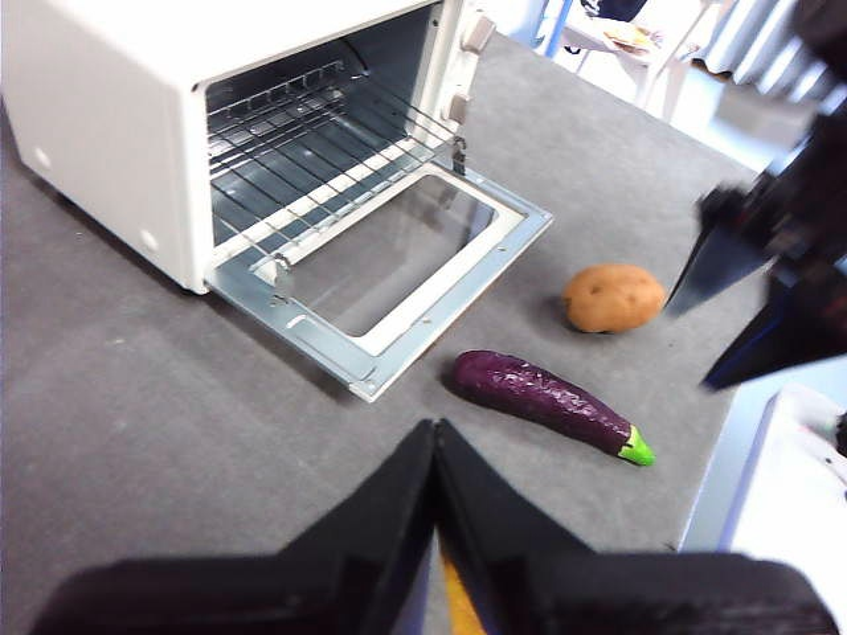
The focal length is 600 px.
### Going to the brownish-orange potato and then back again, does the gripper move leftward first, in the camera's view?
no

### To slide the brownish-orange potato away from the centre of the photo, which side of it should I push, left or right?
left

